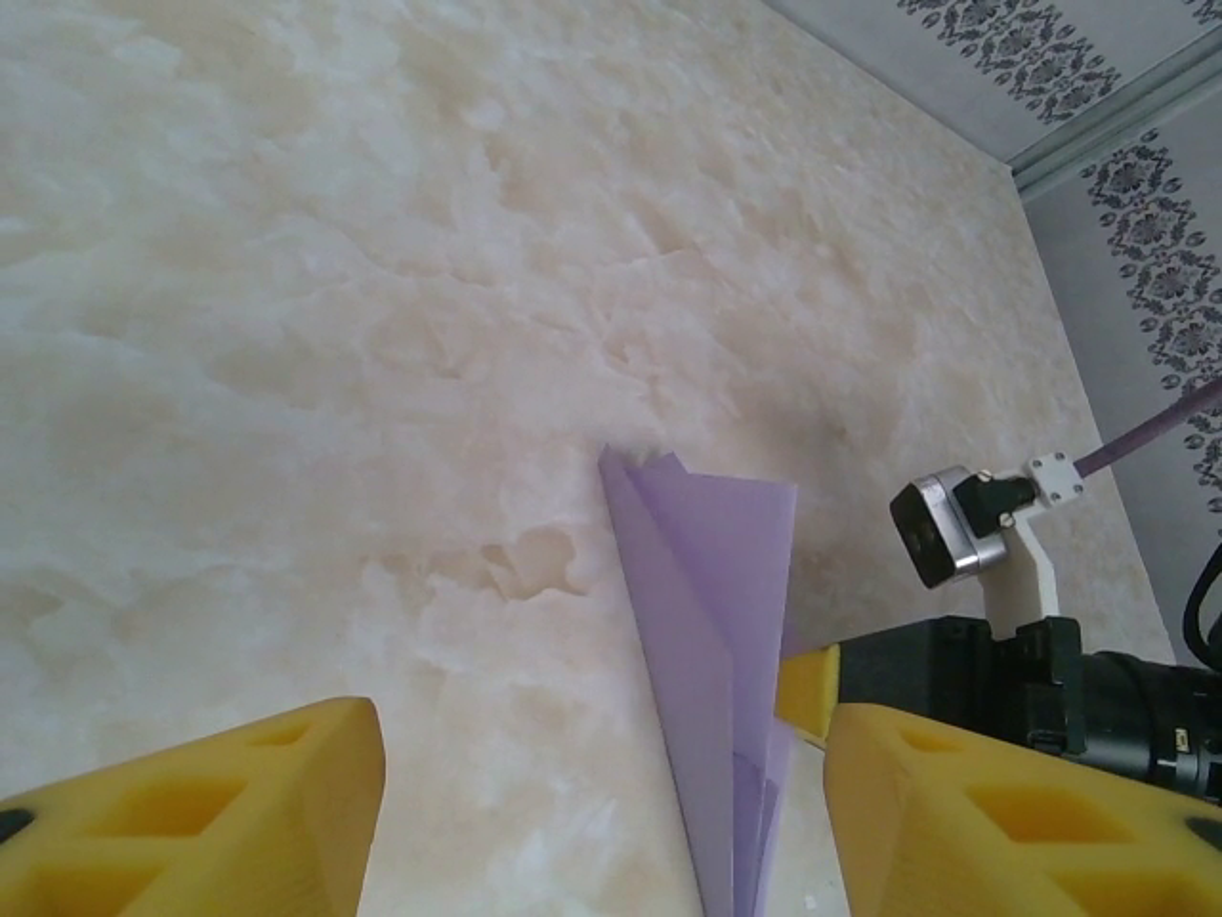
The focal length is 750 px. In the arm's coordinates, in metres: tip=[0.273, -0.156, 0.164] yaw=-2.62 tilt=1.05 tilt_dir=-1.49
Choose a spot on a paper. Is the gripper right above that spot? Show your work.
Paper: pixel (701, 539)
Going straight down, the gripper lands at: (269, 781)
Gap right in the picture ≈ 0.124 m
Gap up in the picture ≈ 0.085 m
Picture right, in the arm's axes = (cos(yaw), sin(yaw)) = (cos(-2.62), sin(-2.62)) = (-0.867, -0.498)
Picture up, in the arm's axes = (-sin(yaw), cos(yaw)) = (0.498, -0.867)
Move = gap right × picture right + gap up × picture up = 0.124 × (-0.867, -0.498) + 0.085 × (0.498, -0.867) = (-0.065, -0.135) m
Goal = tip + move = (0.273, -0.156) + (-0.065, -0.135) = (0.208, -0.291) m
Distance to move = √((-0.065)² + (-0.135)²) = 0.150 m
Lined up (within 0.02 m)? 0.150 ≥ 0.02, so no
